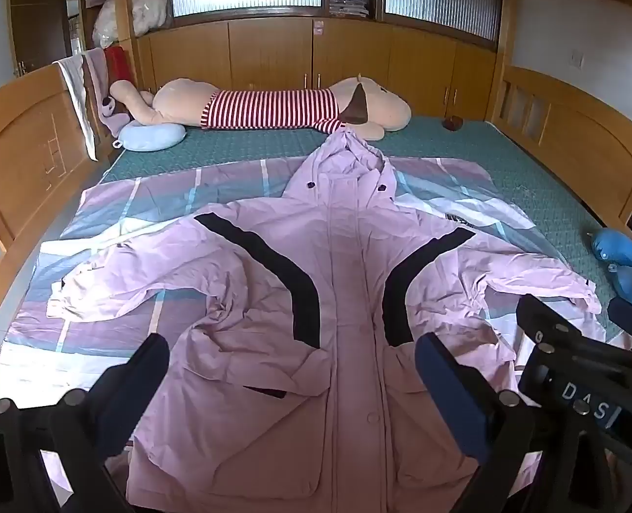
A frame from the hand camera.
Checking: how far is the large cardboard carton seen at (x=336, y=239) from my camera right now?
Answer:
I can't answer that: there isn't a large cardboard carton in the photo.
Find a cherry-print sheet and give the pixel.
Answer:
I can't tell, because I don't see any cherry-print sheet.
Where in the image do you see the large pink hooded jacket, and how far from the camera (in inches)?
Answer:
(x=339, y=291), 19.9 inches
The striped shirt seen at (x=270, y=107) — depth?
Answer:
In this image, the depth of the striped shirt seen at (x=270, y=107) is roughly 39.8 inches.
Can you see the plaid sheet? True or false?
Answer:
True.
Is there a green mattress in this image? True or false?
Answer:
True.
